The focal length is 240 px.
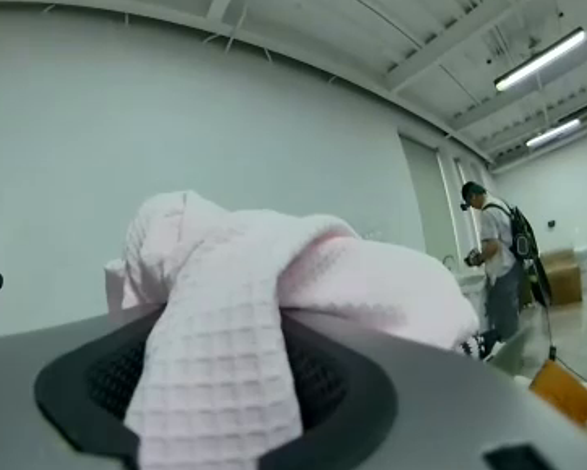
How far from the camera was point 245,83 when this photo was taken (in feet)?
4.79

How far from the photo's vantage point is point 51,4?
607 millimetres

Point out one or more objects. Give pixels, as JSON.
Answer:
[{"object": "cloth", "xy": [229, 378]}]

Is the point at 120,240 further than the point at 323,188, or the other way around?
the point at 323,188

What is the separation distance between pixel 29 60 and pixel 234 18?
4.485 ft

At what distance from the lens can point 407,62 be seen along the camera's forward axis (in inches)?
80.16

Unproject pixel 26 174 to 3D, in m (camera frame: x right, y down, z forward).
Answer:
(-1.159, -0.224, 0.642)

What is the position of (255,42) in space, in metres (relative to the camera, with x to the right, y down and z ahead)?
(-0.191, -1.361, 1.421)

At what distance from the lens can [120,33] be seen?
3.111 ft

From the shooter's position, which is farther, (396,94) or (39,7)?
(396,94)

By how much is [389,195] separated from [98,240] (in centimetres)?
218.0

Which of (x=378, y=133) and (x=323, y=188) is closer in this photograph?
(x=323, y=188)

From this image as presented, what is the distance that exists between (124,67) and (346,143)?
171.7 centimetres

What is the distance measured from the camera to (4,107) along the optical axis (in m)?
0.54

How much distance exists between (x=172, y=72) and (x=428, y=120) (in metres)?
3.07

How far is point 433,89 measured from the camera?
8.436 ft

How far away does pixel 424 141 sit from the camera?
10.546ft

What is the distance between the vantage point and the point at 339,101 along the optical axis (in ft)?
6.68
